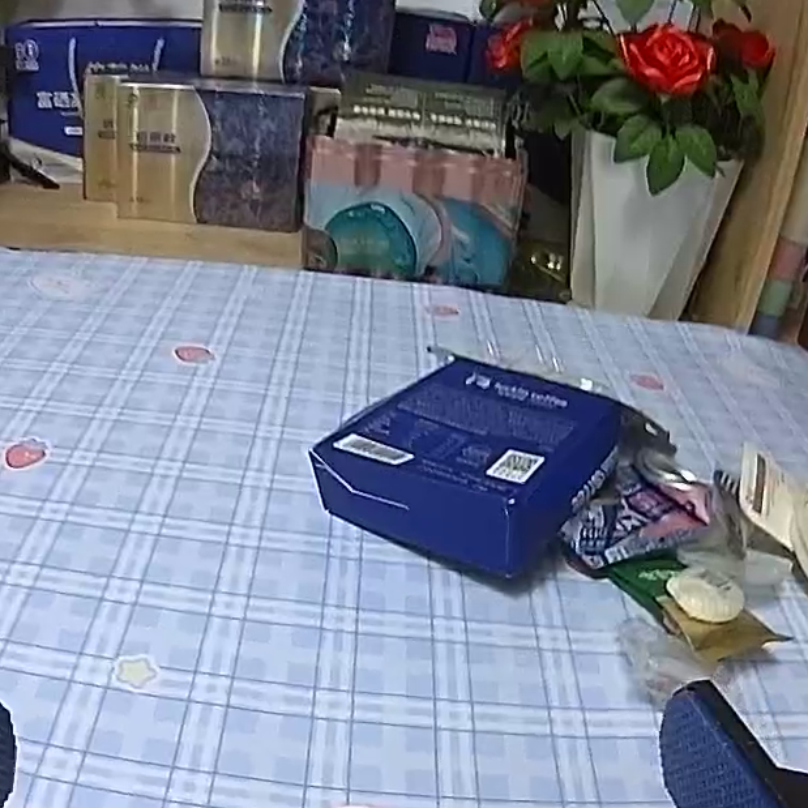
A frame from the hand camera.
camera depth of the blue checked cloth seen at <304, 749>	30.4 cm
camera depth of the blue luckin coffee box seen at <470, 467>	39.1 cm
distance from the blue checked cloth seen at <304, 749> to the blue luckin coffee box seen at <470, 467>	16.1 cm
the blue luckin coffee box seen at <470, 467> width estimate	13.3 cm
